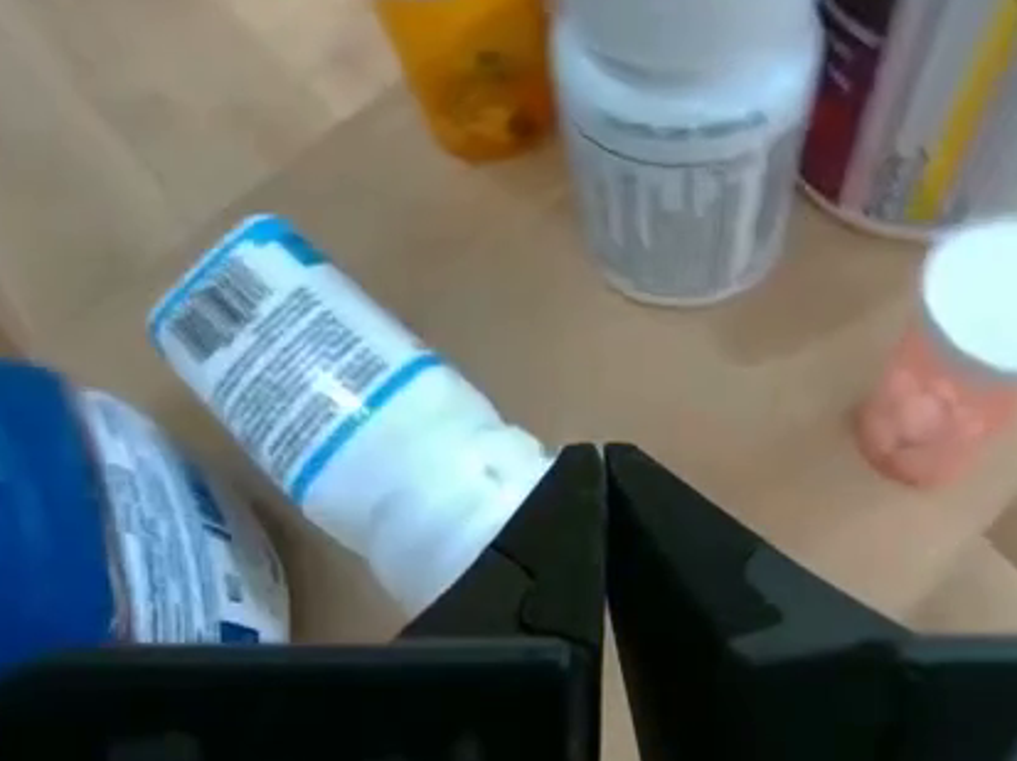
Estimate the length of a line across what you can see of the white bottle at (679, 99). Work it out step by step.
Physical size ≈ 4.6 cm
Opposite edges: (560, 99), (811, 99)
Size in pixels = 811 - 560 = 251 px
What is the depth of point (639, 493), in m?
0.087
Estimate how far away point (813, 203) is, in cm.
20.1
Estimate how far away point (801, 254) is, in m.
0.196
